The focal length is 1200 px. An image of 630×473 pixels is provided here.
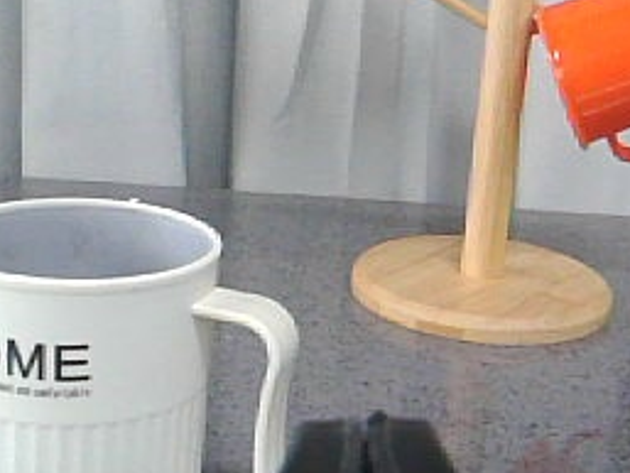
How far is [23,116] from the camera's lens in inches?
30.83

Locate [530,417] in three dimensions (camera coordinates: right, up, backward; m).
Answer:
(0.087, -0.073, -0.484)

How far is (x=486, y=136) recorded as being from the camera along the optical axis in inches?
23.27

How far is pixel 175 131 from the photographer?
0.782 metres

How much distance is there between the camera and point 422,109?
0.769 meters

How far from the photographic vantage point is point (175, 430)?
349 millimetres

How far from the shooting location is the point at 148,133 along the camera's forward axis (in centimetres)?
78.2

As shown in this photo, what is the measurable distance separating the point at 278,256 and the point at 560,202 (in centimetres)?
21.9

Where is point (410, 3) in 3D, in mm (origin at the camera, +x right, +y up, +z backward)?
(60, 145, -748)

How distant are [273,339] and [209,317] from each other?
20 millimetres

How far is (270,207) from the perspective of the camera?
29.27 inches

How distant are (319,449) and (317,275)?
0.523 m

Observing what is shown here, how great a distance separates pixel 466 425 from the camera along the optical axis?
473 mm

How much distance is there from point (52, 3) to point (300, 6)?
15.4 centimetres

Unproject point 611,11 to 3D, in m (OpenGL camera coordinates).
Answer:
(0.136, 0.104, -0.549)

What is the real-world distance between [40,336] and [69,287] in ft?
0.053

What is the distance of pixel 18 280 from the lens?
0.317 metres

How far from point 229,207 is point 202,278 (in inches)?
15.74
